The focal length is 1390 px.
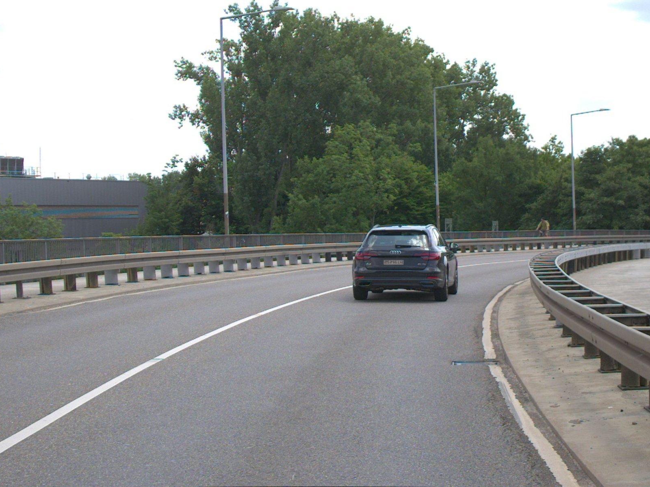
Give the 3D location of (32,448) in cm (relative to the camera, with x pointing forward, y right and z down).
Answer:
(929, -196, 136)

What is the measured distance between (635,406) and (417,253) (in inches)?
560

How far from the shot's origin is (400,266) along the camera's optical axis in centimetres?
2489

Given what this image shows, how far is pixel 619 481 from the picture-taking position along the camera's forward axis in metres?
7.97

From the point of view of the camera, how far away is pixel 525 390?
1261cm

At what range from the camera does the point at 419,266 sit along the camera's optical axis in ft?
81.7

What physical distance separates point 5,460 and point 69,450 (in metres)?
0.56

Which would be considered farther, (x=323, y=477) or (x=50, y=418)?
(x=50, y=418)

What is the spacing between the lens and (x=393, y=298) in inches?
1059

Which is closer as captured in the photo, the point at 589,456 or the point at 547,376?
the point at 589,456

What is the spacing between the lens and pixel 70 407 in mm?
11291

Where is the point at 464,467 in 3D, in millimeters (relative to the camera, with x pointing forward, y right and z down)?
(8894, 886, 1420)

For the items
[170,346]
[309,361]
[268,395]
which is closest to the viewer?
[268,395]

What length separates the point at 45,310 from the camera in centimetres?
2255

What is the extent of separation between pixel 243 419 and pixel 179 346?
5.97m

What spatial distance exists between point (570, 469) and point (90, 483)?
2912 millimetres

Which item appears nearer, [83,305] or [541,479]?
[541,479]

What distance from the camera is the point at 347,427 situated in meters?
10.4

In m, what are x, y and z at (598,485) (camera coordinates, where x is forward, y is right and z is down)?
(8.17, 1.60, 1.41)

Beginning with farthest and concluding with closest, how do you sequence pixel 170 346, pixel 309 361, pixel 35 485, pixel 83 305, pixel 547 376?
pixel 83 305 → pixel 170 346 → pixel 309 361 → pixel 547 376 → pixel 35 485

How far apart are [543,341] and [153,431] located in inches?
305

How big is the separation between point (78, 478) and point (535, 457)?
294 centimetres

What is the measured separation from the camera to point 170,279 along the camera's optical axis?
107 feet
